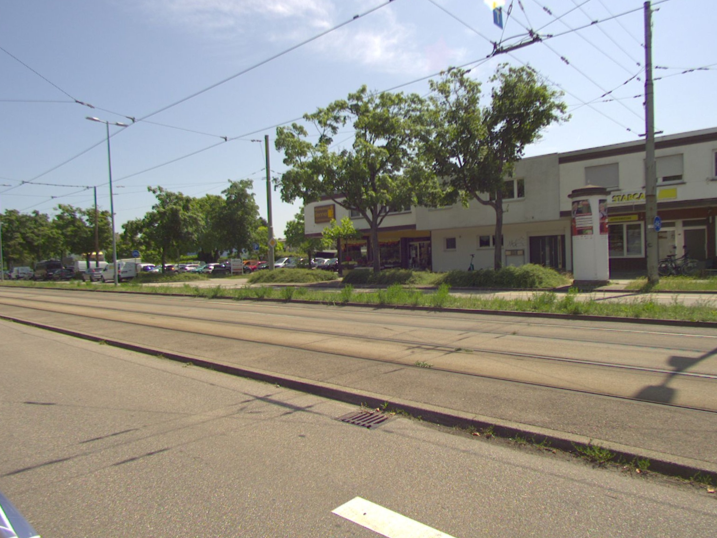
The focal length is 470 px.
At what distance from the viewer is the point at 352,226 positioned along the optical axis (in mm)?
37714

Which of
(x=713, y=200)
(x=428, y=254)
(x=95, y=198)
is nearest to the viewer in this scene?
(x=713, y=200)

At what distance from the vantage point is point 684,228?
25372 mm

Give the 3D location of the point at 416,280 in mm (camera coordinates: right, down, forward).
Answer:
(3106, 582, 25023)

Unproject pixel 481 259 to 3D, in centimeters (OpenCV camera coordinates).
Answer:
(858, -66, 3239)

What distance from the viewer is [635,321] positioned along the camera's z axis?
9298mm

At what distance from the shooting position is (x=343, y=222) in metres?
35.1

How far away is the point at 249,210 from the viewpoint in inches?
1861

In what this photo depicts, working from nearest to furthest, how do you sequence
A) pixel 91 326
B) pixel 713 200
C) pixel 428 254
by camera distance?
pixel 91 326
pixel 713 200
pixel 428 254

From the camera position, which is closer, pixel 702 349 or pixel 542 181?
pixel 702 349

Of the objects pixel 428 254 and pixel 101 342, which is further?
pixel 428 254

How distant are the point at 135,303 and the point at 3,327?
6325mm

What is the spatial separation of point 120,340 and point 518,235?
26103mm

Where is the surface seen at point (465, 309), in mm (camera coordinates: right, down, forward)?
(2715, 1000, 11798)

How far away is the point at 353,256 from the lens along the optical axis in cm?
4187

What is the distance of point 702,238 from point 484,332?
2264cm

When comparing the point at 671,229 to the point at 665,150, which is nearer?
the point at 665,150

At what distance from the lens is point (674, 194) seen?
76.1 feet

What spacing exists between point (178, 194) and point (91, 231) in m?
18.2

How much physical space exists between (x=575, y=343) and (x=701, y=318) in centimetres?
315

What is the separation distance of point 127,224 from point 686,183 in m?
45.3

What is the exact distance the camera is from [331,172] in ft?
85.5

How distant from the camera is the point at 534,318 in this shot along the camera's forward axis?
412 inches
